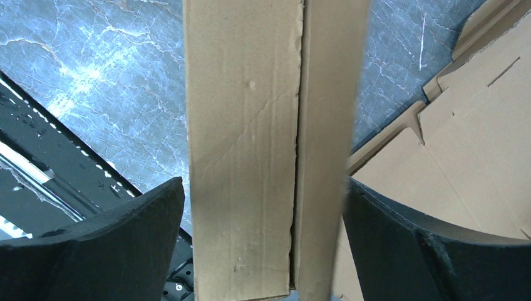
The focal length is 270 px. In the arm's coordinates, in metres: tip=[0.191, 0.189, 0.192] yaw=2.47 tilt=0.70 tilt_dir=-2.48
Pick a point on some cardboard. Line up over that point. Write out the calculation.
Cardboard: at (231, 167)
Where the gripper would land: (233, 134)
Offset right in the picture ≈ -0.016 m
Offset up in the picture ≈ 0.013 m, ignoring height (the point only appears below the landing spot because of the viewpoint)
Picture right, in the arm's axes = (cos(yaw), sin(yaw)) = (cos(2.47), sin(2.47)) = (-0.783, 0.622)
Picture up, in the arm's axes = (-sin(yaw), cos(yaw)) = (-0.622, -0.783)
Move = offset right · picture right + offset up · picture up = -0.016 · (-0.783, 0.622) + 0.013 · (-0.622, -0.783) = (0.004, -0.020) m
New position = tip + move = (0.191, 0.189) + (0.004, -0.020) = (0.195, 0.169) m
Distance to move = √(0.004² + (-0.020)²) = 0.02040 m
Lined up before the move (within 0.02 m)? 0.02040 ≥ 0.02, so no
